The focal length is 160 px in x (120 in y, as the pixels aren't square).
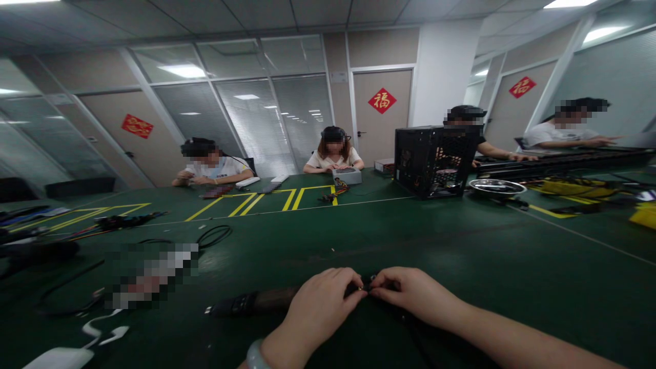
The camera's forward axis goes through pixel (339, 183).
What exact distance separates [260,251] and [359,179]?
24.51 inches

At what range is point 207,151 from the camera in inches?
47.37

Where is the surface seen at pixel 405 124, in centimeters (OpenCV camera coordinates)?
(114.2, -135.4, 276.3)

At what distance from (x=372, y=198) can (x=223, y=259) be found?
0.560 m

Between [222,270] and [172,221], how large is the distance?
0.506 metres

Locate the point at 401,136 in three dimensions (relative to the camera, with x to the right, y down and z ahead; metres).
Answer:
(0.275, -0.281, 0.709)

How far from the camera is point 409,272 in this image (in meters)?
0.266

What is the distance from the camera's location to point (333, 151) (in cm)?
126.9

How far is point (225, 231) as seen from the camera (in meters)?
0.539

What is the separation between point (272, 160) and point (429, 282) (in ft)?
14.866

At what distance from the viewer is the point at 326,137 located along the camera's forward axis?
3.883 ft

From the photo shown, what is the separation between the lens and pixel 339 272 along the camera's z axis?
10.69 inches

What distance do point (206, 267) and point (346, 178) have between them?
662 mm

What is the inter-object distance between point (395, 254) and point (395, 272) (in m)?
0.123

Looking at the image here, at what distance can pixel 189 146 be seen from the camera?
112.4 cm

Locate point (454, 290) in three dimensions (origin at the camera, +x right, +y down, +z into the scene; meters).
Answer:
(0.241, 0.298, 0.330)

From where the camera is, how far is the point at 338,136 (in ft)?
3.893

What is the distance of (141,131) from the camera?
2.724m
